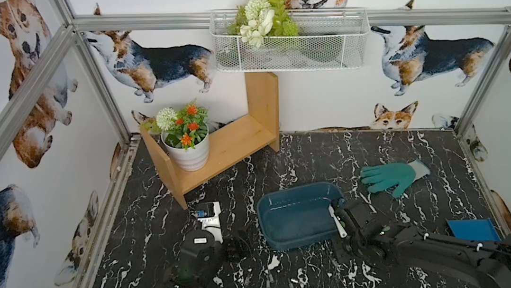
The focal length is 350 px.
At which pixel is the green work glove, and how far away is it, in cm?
(400, 177), 110.1 cm
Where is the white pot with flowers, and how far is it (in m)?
(184, 131), 0.944 m
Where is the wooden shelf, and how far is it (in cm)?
(235, 139), 116.2 cm
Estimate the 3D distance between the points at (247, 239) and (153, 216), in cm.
38.5
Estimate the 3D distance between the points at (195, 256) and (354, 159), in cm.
68.5
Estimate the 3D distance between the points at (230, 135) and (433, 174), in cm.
66.7
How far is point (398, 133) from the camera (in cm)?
125.0
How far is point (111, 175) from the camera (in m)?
1.18
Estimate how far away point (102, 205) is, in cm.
111.9
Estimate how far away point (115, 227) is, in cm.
101.1
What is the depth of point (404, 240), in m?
0.63
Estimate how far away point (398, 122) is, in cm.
126.8
